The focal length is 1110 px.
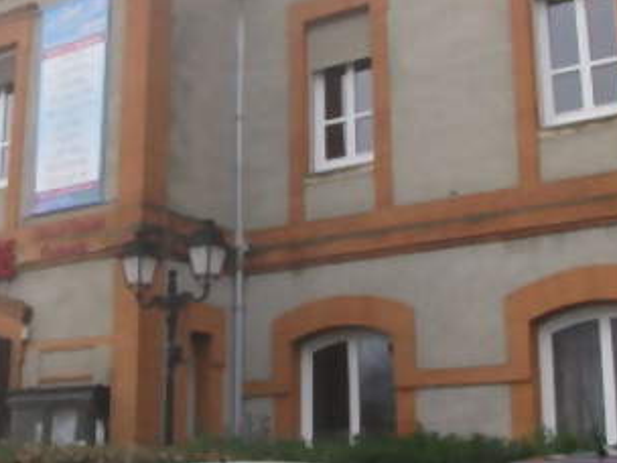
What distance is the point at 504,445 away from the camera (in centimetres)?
1024

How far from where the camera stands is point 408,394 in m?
12.9

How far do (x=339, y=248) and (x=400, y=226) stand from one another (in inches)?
33.1

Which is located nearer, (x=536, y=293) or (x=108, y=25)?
(x=536, y=293)

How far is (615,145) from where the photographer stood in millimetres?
12321

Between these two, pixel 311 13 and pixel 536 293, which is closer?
pixel 536 293

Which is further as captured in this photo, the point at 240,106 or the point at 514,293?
the point at 240,106

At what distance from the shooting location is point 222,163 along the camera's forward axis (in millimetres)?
14797

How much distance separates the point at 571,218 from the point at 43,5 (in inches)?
310

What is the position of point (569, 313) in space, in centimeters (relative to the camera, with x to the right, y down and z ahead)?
(277, 88, 1229)

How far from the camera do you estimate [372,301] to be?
43.8 ft

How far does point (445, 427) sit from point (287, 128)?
447cm

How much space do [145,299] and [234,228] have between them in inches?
84.8

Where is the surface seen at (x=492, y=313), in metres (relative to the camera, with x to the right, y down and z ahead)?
(2.00, 0.90, 12.55)

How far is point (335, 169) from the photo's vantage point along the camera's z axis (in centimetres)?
1425

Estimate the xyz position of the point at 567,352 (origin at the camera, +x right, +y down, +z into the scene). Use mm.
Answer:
(2749, 1289, 12291)

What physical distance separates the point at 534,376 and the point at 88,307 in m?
5.36

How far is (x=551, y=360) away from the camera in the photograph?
40.4ft

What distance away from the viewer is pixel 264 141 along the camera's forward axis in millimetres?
14865

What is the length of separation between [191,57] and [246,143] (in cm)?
136

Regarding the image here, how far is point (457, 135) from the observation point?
13.3 m
